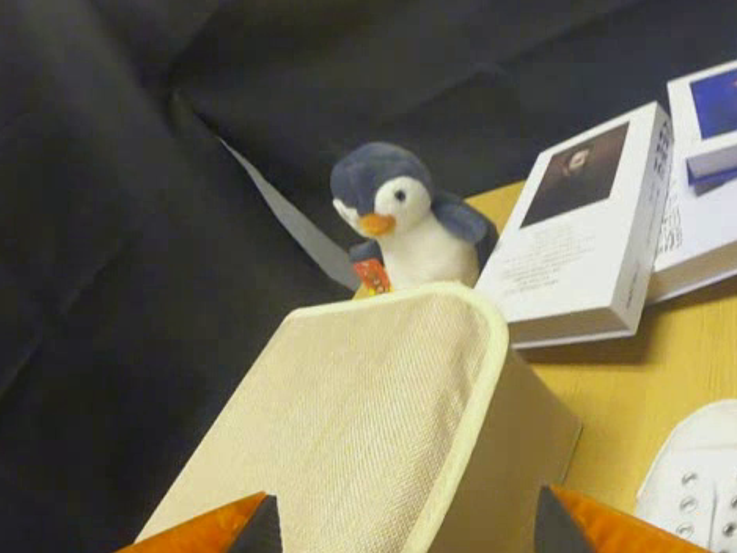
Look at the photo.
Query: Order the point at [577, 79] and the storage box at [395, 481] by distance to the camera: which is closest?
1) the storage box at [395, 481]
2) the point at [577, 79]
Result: 1
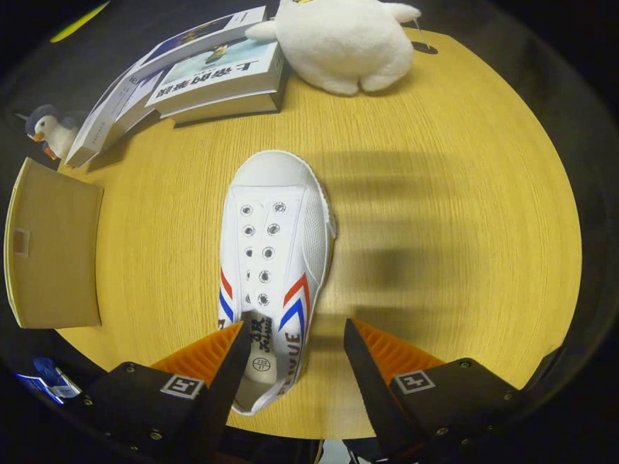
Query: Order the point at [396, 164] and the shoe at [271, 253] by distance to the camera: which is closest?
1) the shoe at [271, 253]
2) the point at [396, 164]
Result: 1
